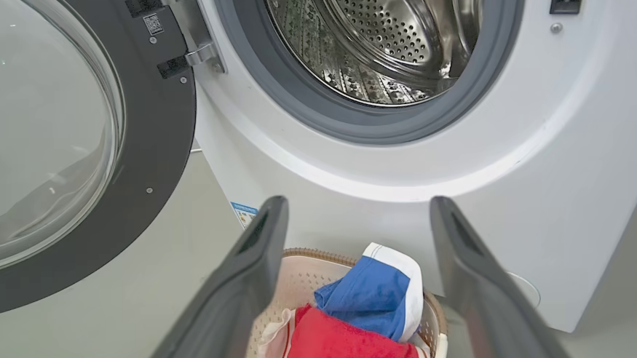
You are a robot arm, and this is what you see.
Let me know the depth of the laundry basket located at column 319, row 258. Tell me briefly. Looks like 55.9 cm.
Need the farther of the point at column 4, row 231 and the point at column 324, row 60 from the camera. Tell me briefly. Probably the point at column 324, row 60.
Tell which is farther away: the point at column 124, row 233 or the point at column 46, row 96. Tell me briefly. The point at column 124, row 233, I'd say.
How far does the point at column 124, row 233 sit from the laundry basket located at column 319, row 258? Tell me briefly. Somewhere around 26.9 cm.
Is the point at column 547, row 257 more than 90 cm from where the picture was taken? Answer yes or no. No
Please tell me the depth of the point at column 115, row 36 as seen from the camera. Tell me briefly. I'd say 40.6 cm.
How far does the point at column 35, row 269 lie from the point of view of this shot? Tell me briefly. Depth: 43.9 cm.
